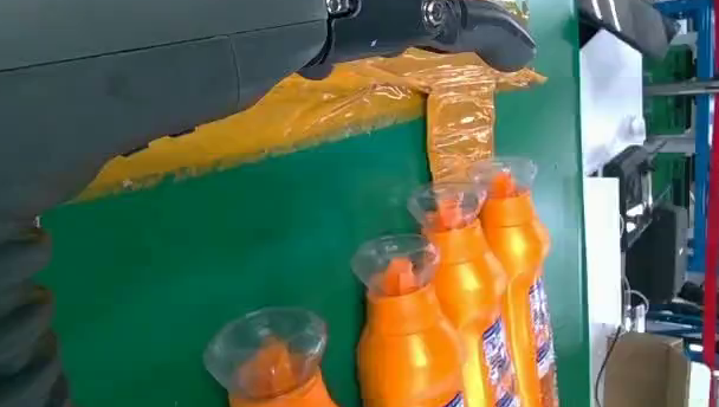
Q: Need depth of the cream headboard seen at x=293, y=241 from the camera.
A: I don't see the cream headboard anywhere in the frame.
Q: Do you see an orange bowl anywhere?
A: No
Q: What's the distance to the point at x=179, y=350 from the camera position?
A: 10.4 inches
Q: Between the point at x=78, y=302 and the bottle caps seen at x=265, y=350, which is further from where the shot was taken?
A: The bottle caps seen at x=265, y=350
